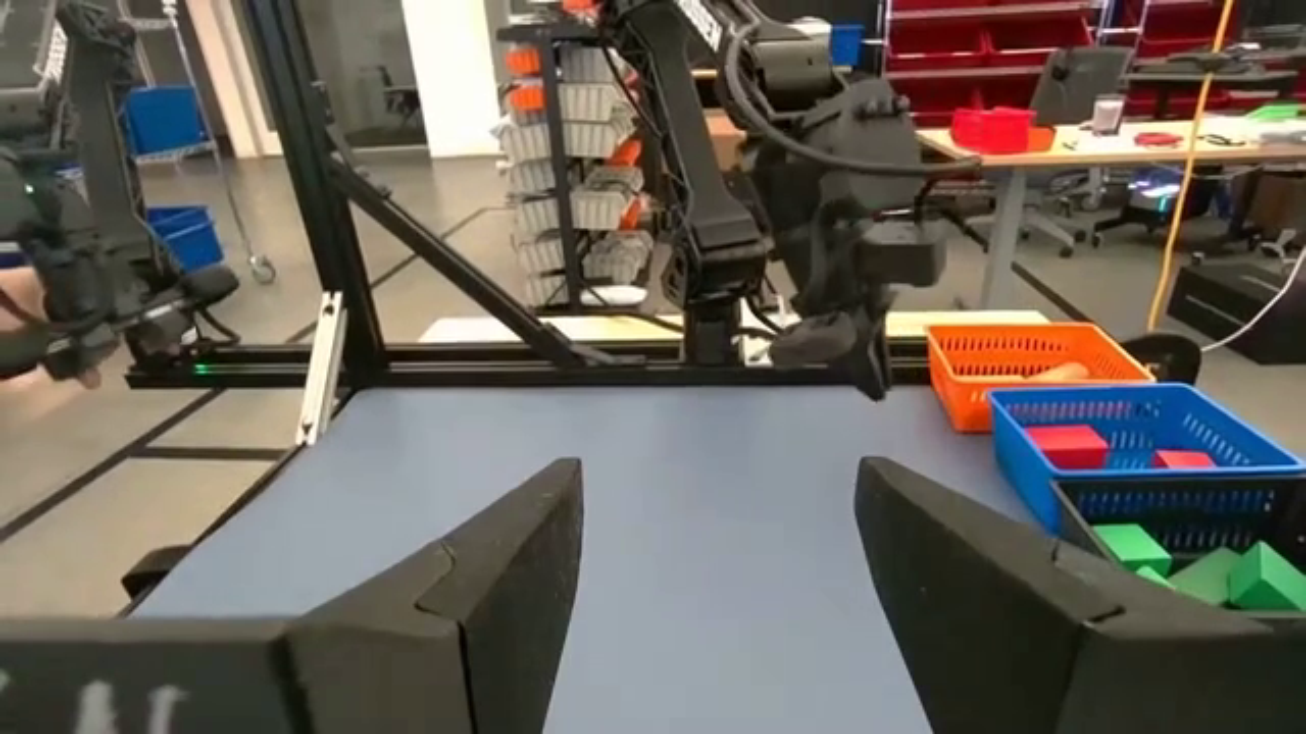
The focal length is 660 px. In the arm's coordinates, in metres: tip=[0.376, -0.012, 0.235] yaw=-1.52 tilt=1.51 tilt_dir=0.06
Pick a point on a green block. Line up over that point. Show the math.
Green block: pixel (1127, 539)
Spot straight below the gripper: below the picture
Offset right in the picture ≈ 0.253 m
Offset up in the picture ≈ 0.217 m
Picture right, in the arm's axes = (cos(yaw), sin(yaw)) = (cos(-1.52), sin(-1.52)) = (0.051, -0.999)
Picture up, in the arm's axes = (-sin(yaw), cos(yaw)) = (0.999, 0.051)
Move = offset right · picture right + offset up · picture up = 0.253 · (0.051, -0.999) + 0.217 · (0.999, 0.051) = (0.230, -0.242) m
Goal = tip + move = (0.376, -0.012) + (0.230, -0.242) = (0.606, -0.254) m
Distance to move = √(0.230² + (-0.242)²) = 0.334 m
Lined up already (within 0.02 m)? 0.334 ≥ 0.02, so no
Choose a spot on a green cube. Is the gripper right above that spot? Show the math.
Green cube: pixel (1204, 580)
Spot straight below the gripper: below the picture
Offset right in the picture ≈ 0.293 m
Offset up in the picture ≈ 0.203 m
Picture right, in the arm's axes = (cos(yaw), sin(yaw)) = (cos(-1.52), sin(-1.52)) = (0.051, -0.999)
Picture up, in the arm's axes = (-sin(yaw), cos(yaw)) = (0.999, 0.051)
Move = offset right · picture right + offset up · picture up = 0.293 · (0.051, -0.999) + 0.203 · (0.999, 0.051) = (0.218, -0.282) m
Goal = tip + move = (0.376, -0.012) + (0.218, -0.282) = (0.594, -0.294) m
Distance to move = √(0.218² + (-0.282)²) = 0.356 m
Lined up (within 0.02 m)? 0.356 ≥ 0.02, so no
